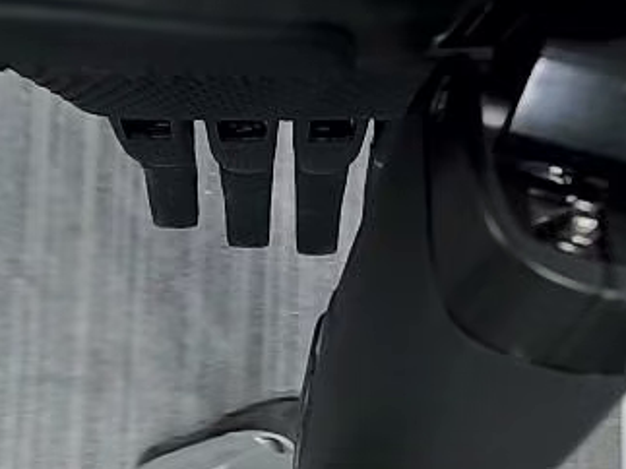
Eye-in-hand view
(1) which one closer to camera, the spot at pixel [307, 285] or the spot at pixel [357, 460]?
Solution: the spot at pixel [357, 460]
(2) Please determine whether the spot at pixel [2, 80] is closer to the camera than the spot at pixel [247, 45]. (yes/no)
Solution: no
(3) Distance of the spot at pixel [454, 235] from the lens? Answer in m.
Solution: approx. 0.061 m
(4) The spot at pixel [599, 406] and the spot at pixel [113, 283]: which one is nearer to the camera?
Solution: the spot at pixel [599, 406]
